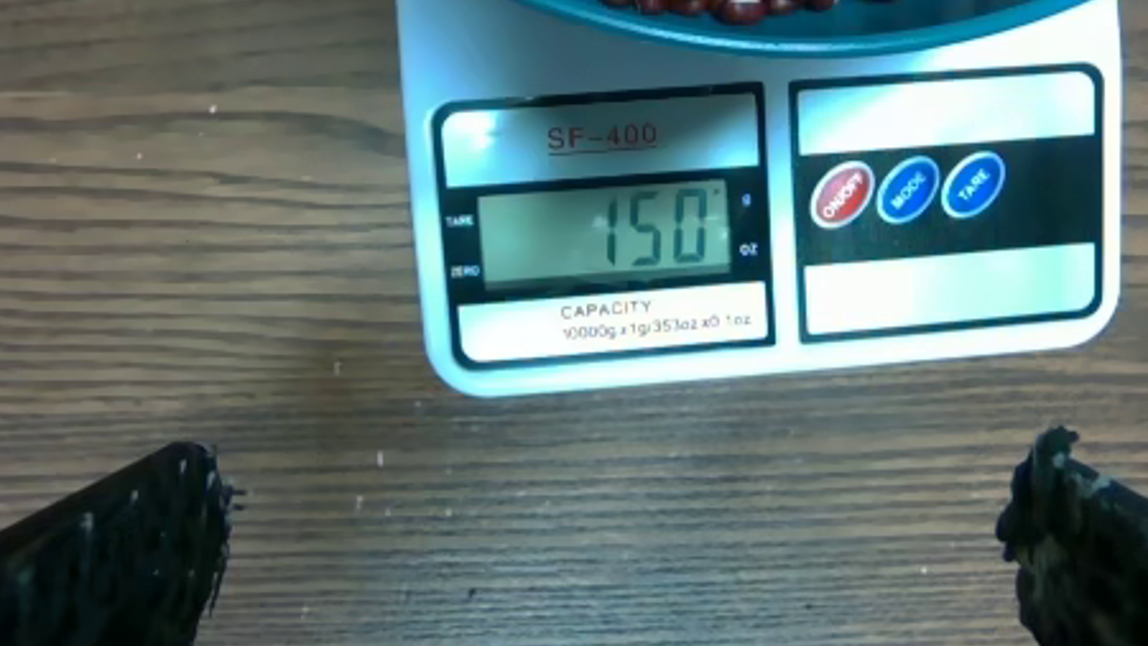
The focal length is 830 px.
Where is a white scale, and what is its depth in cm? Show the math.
Pixel: (705, 213)
Endpoints: (412, 172), (1118, 172)
Size in the image = 1118 - 412 = 706 px
True size ≈ 15.1 cm
Depth = focal length * true size / size in the image = 830 * 15.1 / 706 = 17.8 cm
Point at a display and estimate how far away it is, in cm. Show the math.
Pixel: (646, 228)
Endpoints: (483, 243), (727, 226)
Size in the image = sqrt((727 - 483)^2 + (243 - 226)^2) = 245 px
True size ≈ 5.1 cm
Depth = focal length * true size / size in the image = 830 * 5.1 / 245 = 17.3 cm
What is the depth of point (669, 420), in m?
0.191
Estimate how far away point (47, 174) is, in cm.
18.4
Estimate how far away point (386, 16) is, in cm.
19.0
